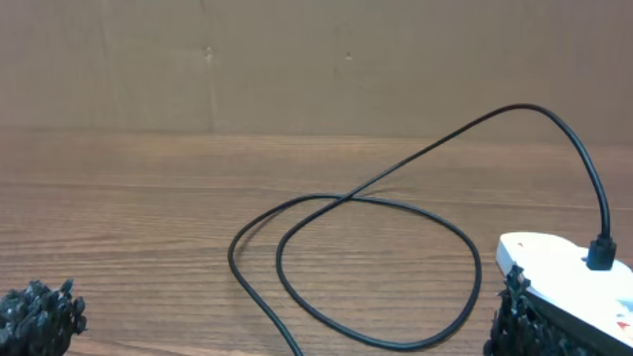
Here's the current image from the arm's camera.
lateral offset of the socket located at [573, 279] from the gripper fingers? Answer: 18.7cm right.
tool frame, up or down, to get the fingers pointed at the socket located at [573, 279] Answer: Down.
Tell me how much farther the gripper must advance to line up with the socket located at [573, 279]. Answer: Approximately 15.4cm.
